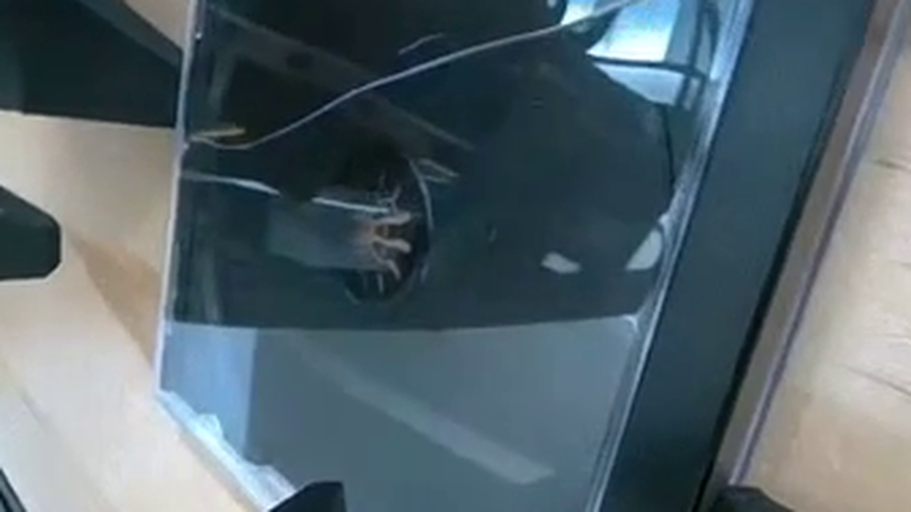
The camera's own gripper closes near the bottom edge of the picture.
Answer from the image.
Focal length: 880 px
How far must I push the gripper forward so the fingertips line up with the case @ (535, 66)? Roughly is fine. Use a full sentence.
Along the tool axis, the case @ (535, 66) sits beyond the tool tip by 4 centimeters.
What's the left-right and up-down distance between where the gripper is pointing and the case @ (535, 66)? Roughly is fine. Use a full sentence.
Getting the TCP in line with the case @ (535, 66) takes 0 centimeters right and 5 centimeters up.
